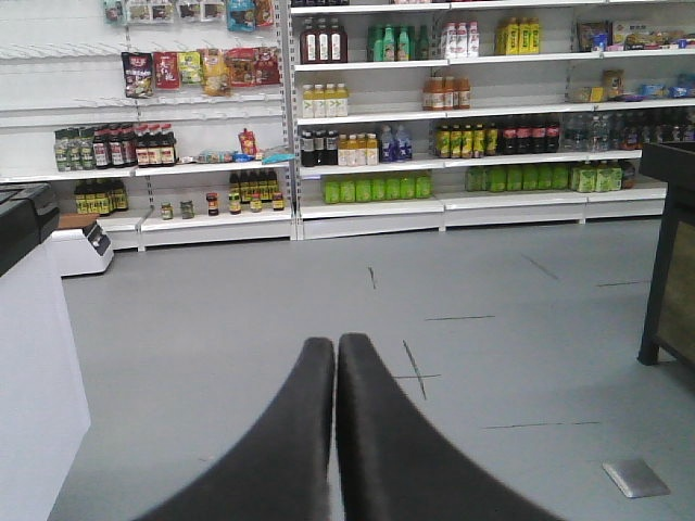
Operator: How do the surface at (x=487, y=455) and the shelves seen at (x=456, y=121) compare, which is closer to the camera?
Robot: The surface at (x=487, y=455)
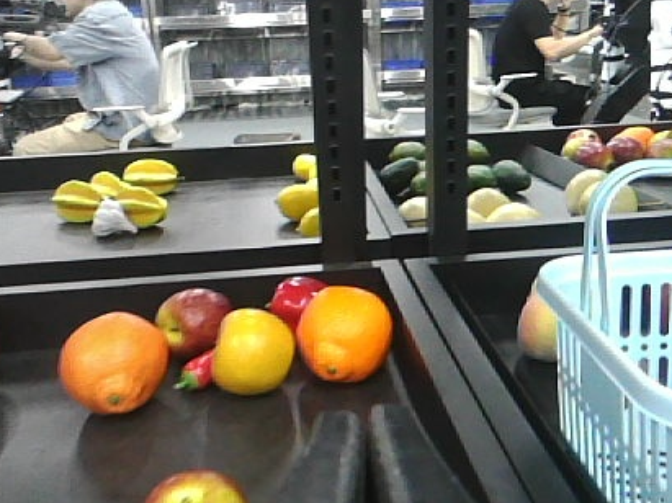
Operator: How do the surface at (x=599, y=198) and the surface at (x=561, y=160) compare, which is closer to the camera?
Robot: The surface at (x=599, y=198)
